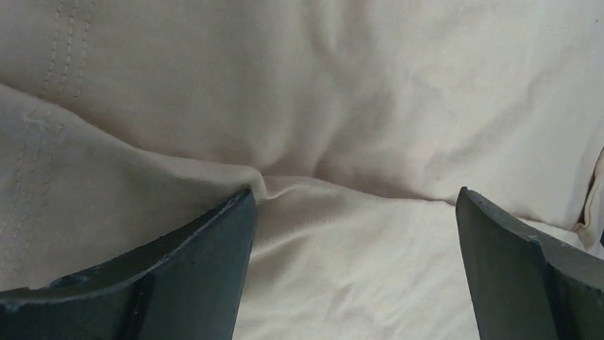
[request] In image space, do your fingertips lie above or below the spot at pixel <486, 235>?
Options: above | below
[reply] above
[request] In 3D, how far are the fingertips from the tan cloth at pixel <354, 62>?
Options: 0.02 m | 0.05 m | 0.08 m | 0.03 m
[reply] 0.05 m
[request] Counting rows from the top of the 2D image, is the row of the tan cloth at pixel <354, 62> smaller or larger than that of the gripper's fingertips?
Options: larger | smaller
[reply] smaller
